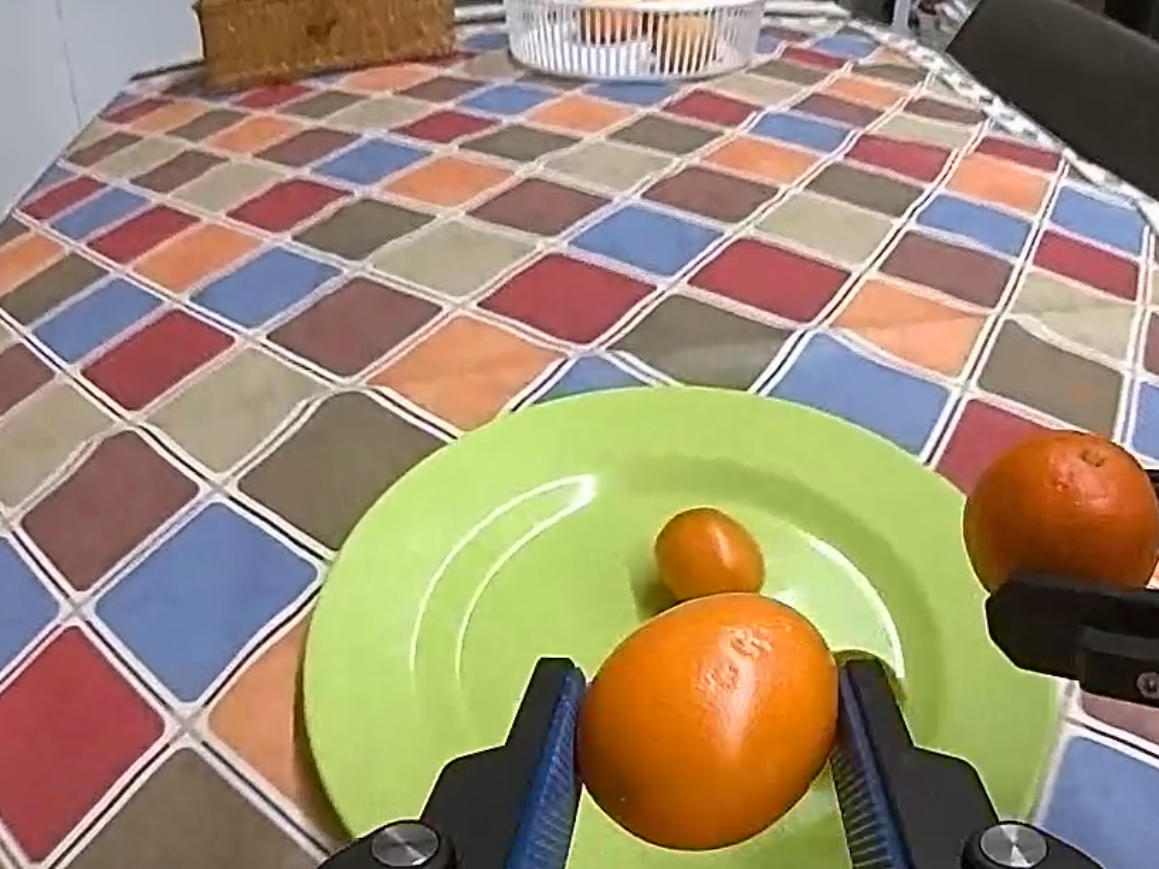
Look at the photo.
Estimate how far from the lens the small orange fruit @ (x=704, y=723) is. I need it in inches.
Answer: Its depth is about 4.0 inches.
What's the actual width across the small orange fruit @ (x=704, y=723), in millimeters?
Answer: Maybe 36 millimeters.
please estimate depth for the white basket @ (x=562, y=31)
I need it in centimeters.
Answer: Around 69.1 centimeters.
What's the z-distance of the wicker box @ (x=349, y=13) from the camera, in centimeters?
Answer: Roughly 69.7 centimeters from the viewpoint.
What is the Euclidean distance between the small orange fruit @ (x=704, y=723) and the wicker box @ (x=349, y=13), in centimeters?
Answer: 82.2 centimeters
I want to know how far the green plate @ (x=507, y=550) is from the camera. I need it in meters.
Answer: I'd estimate 0.281 meters.
